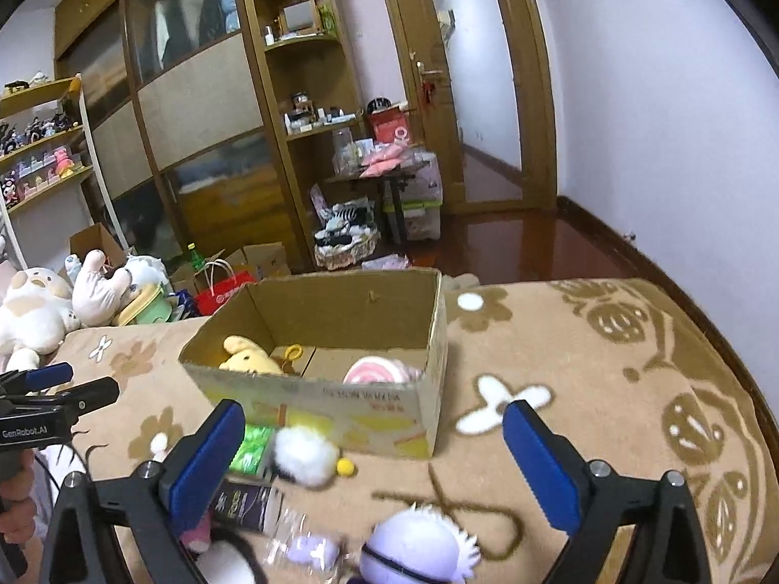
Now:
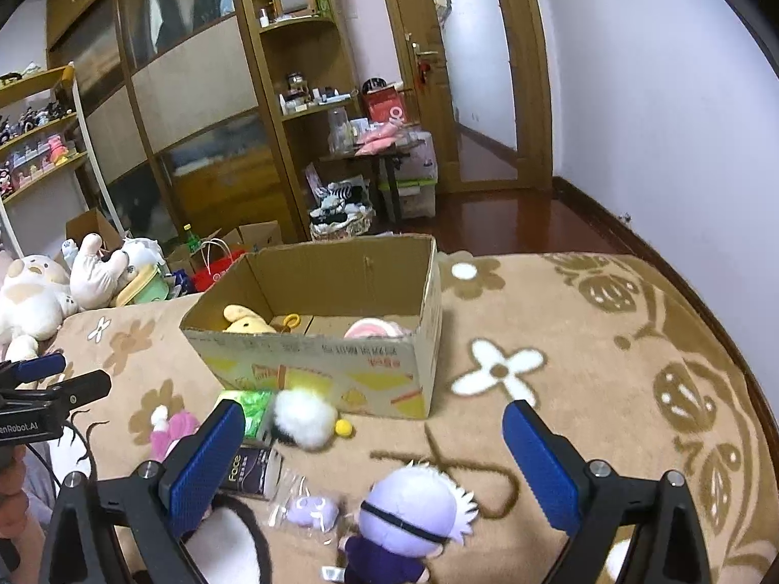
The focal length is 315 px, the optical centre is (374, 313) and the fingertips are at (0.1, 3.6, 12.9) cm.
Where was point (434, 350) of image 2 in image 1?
[439, 388]
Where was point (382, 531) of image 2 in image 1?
[383, 575]
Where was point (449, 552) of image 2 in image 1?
out of view
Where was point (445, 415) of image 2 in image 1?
[449, 456]
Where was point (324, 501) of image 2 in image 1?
[325, 541]
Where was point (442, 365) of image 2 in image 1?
[447, 403]
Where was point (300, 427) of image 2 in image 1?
[301, 466]
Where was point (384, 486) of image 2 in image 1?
[386, 529]
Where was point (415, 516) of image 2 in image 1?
[417, 561]
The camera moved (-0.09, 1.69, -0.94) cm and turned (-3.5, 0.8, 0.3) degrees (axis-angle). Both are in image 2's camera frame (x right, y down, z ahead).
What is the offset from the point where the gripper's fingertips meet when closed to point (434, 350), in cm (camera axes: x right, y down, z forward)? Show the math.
Same point in image 1: (439, 388)
Lens distortion: too large to triangulate
Estimated depth ≈ 28.9 cm
Right of the camera = (x - centre x) × depth / focal length = (434 - 374) × 28.9 / 315 = 5.5 cm
Down from the camera = (y - centre y) × depth / focal length = (350 - 313) × 28.9 / 315 = 3.4 cm
From the fingertips = (right, down, depth) - fingertips = (5.5, 3.4, 28.9) - (0.1, 3.6, 12.9) = (5.4, -0.2, 16.0) cm
Between the fingers? no
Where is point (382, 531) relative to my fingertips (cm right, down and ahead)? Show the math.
Same point in image 1: (383, 575)
Lens distortion: too large to triangulate
Estimated depth ≈ 16.7 cm
Right of the camera ≈ 0.5 cm
Down from the camera ≈ 14.0 cm
From the fingertips = (right, down, depth) - fingertips = (0.5, 14.0, 16.7) - (0.1, 3.6, 12.9) = (0.4, 10.4, 3.8) cm
Between the fingers? no
